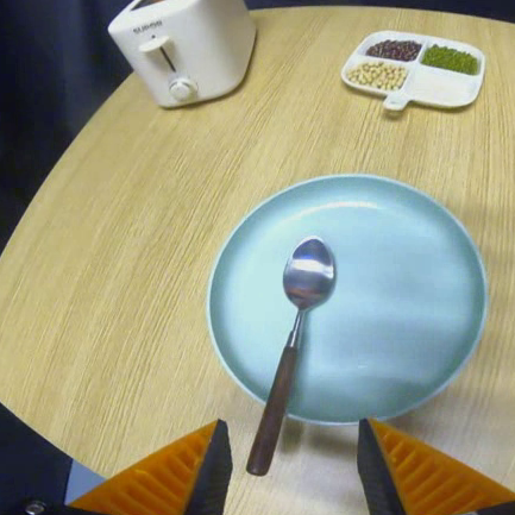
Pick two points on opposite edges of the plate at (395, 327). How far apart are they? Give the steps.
Real size: about 21.2 cm
Edge pixels: (208, 299), (487, 299)
Size in pixels = 487 - 208 = 279 px
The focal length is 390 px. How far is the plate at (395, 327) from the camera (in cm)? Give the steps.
Depth = focal length * real size / size in pixels = 390 * 21.2 / 279 = 29.6 cm
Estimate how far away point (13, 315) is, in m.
0.38
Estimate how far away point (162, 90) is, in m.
0.43
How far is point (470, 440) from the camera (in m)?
0.23
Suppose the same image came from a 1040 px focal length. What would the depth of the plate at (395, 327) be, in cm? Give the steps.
Depth = focal length * real size / size in pixels = 1040 * 21.2 / 279 = 79.0 cm
